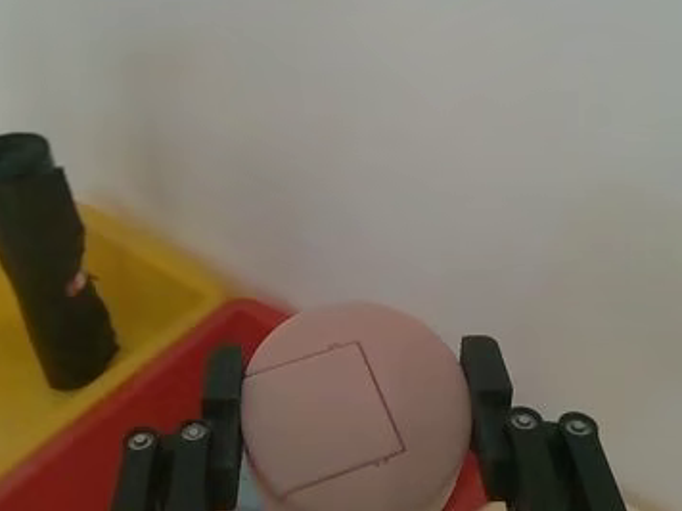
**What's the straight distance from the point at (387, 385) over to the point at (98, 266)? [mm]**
371 millimeters

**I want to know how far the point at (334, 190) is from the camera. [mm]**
320 millimeters

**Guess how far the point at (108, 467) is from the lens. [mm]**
361 millimeters

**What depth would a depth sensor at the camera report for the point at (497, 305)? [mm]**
285 millimeters

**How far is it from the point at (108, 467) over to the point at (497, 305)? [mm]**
202 millimeters

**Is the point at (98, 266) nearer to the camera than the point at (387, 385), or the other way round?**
the point at (387, 385)

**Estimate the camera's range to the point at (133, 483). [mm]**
137 millimeters

